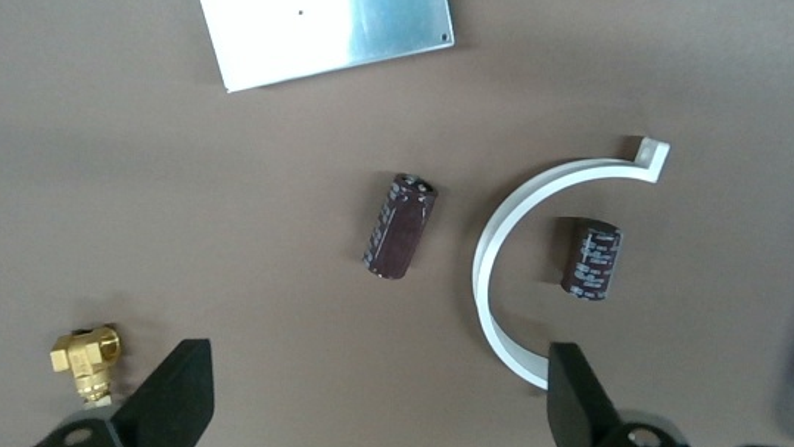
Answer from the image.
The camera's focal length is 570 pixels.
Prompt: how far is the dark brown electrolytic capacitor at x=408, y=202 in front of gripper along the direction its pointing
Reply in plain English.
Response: Along where the gripper points, the separation between its tips and the dark brown electrolytic capacitor at x=408, y=202 is 18.9 centimetres.

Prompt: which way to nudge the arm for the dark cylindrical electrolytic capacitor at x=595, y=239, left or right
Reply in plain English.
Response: To center on the dark cylindrical electrolytic capacitor at x=595, y=239, the arm must translate right.

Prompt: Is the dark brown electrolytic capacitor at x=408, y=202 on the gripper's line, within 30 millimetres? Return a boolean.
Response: True

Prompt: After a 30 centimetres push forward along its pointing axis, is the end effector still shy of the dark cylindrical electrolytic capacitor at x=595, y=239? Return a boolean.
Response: False

